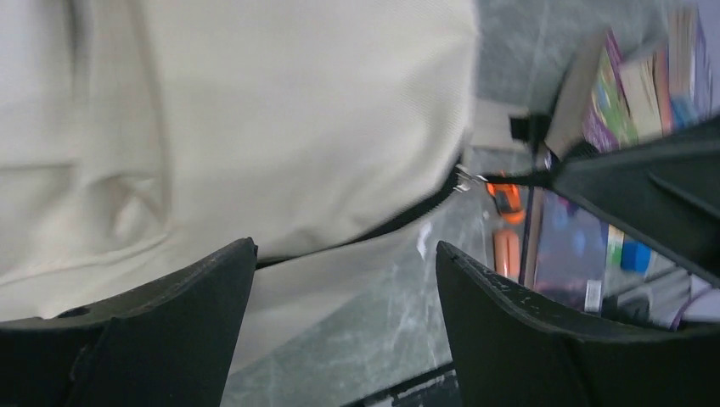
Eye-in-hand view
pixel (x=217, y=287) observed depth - 109 millimeters
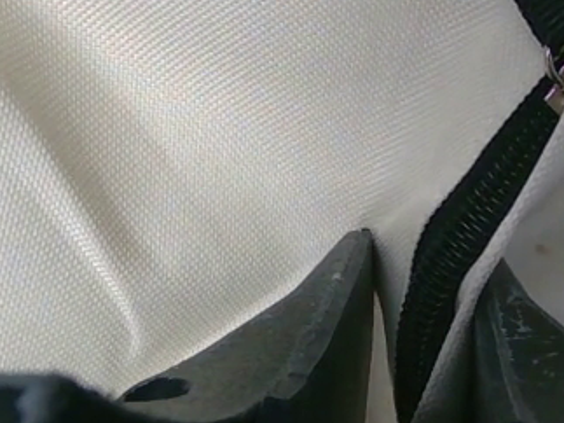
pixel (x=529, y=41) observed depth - 115 millimeters
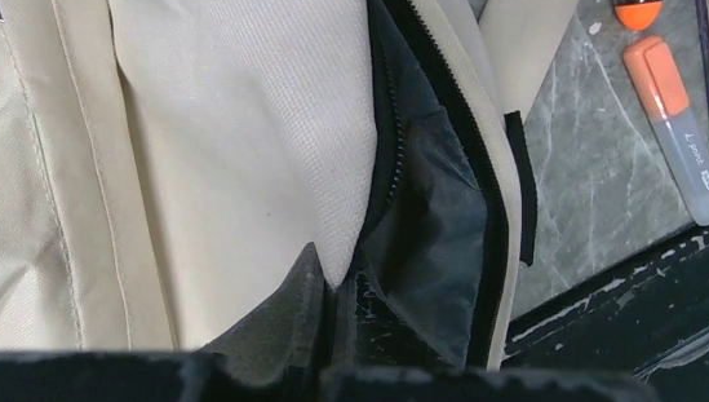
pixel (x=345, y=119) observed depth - 139 millimeters
